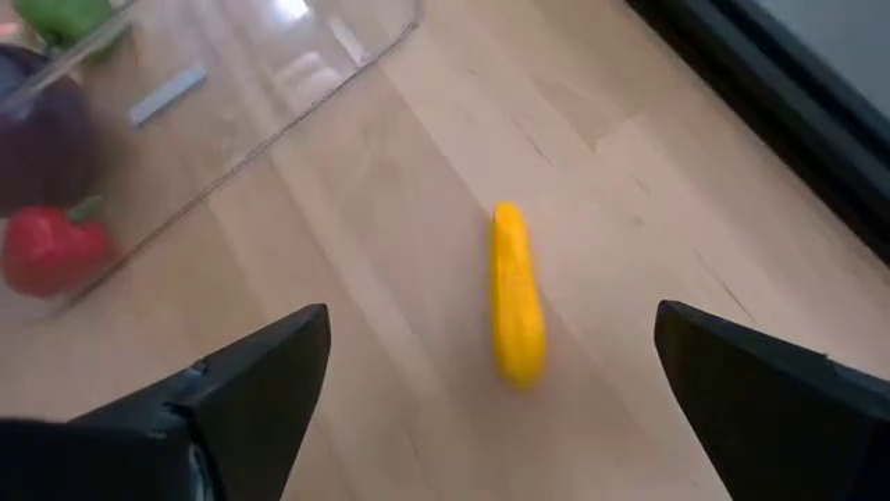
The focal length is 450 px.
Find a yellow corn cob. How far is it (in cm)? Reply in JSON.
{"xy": [518, 315], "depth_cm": 15.1}
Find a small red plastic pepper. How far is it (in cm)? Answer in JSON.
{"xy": [57, 244], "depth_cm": 16.7}
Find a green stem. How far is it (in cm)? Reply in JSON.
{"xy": [81, 213], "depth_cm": 18.5}
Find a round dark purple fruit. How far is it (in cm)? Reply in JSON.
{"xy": [47, 130], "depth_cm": 18.0}
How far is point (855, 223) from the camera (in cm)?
15.6
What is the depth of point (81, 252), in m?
0.173
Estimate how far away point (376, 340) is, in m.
0.170
